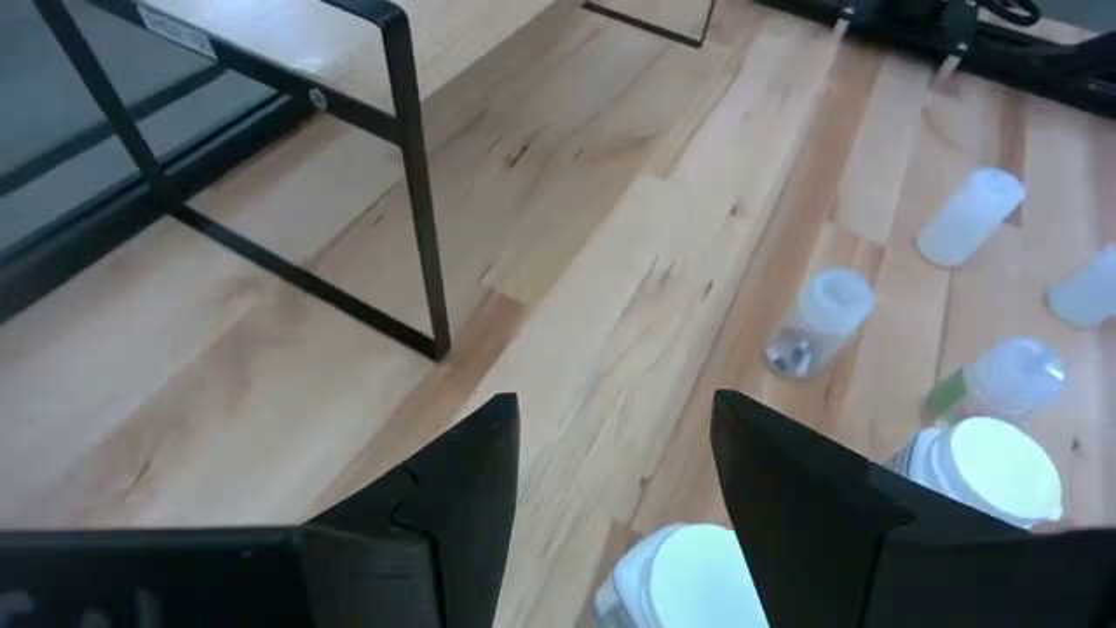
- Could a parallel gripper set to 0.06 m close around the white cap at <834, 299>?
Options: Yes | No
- Yes
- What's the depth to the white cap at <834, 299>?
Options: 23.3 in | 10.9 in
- 10.9 in
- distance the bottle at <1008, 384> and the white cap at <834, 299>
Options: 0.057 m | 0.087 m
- 0.087 m
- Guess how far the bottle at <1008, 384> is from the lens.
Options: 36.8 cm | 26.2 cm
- 26.2 cm
